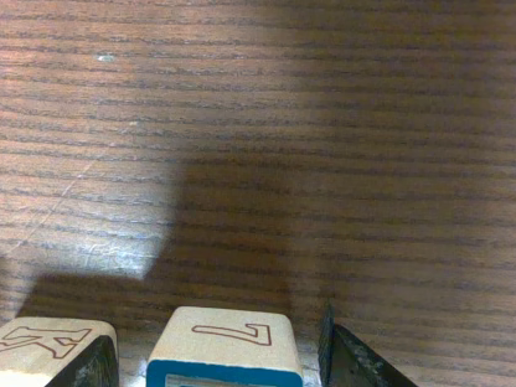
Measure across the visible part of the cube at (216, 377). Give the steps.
Actual size: about 2.9 cm
Edge pixels: (146, 377), (302, 377)
Size in the image = 302 - 146 = 156 px
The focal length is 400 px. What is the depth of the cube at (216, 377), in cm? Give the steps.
Distance = focal length * actual size / size in the image = 400 * 2.9 / 156 = 7.4 cm
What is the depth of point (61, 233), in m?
0.105
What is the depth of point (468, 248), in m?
0.095
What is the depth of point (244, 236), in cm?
10.0
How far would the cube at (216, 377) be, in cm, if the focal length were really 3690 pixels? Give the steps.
Distance = focal length * actual size / size in the image = 3690 * 2.9 / 156 = 68.6 cm
